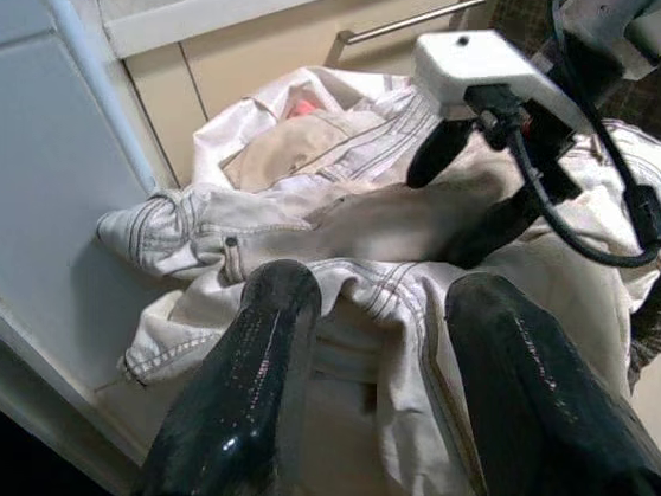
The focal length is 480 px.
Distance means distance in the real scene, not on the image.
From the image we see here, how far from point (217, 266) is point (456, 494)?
0.203 metres

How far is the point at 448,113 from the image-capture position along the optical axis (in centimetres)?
23.2

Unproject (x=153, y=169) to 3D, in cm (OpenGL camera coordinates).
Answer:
(-12.0, 5.3, -32.8)

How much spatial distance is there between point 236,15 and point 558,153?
386 millimetres

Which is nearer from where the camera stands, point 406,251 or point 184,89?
point 406,251

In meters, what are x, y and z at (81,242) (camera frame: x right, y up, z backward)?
(-0.167, 0.004, -0.324)

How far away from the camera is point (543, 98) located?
233mm

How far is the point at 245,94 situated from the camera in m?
0.558

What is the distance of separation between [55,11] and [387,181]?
0.257m

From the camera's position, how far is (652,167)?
13.71 inches

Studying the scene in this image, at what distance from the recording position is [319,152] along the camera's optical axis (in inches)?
17.34

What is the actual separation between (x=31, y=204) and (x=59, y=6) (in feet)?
0.382

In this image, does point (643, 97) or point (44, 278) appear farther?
point (643, 97)

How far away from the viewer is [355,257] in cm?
29.6

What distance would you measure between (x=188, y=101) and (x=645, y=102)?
0.480 meters

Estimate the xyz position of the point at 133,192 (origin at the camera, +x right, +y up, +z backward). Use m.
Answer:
(-0.130, 0.037, -0.319)

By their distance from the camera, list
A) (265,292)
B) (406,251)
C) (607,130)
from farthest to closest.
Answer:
(406,251) > (607,130) > (265,292)

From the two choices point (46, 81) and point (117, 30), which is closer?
point (46, 81)

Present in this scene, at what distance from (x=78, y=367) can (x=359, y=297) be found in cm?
26.5

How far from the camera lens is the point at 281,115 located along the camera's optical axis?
0.487 metres

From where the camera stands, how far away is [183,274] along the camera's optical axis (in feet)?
1.047

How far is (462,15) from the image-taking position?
25.06 inches

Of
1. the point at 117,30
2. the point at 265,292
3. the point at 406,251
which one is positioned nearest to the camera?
the point at 265,292
